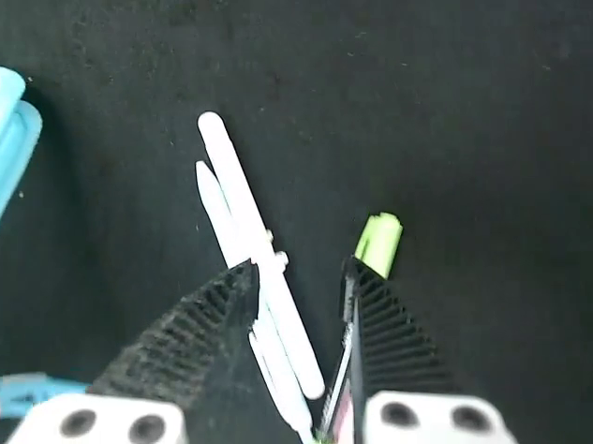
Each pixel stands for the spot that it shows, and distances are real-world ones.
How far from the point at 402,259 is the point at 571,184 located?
0.09 meters

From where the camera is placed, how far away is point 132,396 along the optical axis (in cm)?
8.2

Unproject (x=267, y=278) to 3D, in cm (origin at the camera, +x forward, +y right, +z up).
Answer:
(19.9, -1.4, -2.7)

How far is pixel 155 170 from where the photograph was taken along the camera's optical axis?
0.677 ft

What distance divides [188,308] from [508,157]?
0.17 metres

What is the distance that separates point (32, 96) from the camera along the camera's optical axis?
20.5cm

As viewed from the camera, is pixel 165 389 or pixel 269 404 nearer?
pixel 165 389

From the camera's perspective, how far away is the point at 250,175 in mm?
207

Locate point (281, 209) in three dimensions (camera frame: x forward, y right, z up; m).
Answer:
(0.207, -0.007, 0.006)

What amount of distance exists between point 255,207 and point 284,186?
1.8cm

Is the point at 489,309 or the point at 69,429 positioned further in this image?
the point at 489,309

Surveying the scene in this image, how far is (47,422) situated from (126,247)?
5.62 inches

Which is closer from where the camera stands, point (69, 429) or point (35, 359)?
point (69, 429)

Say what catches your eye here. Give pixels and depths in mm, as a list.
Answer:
- green-capped marker [378, 242]: 196 mm

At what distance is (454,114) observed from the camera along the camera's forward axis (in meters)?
0.20

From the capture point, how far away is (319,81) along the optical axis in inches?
8.06

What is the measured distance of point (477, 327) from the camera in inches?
8.24

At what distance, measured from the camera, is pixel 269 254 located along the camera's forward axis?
0.20 m
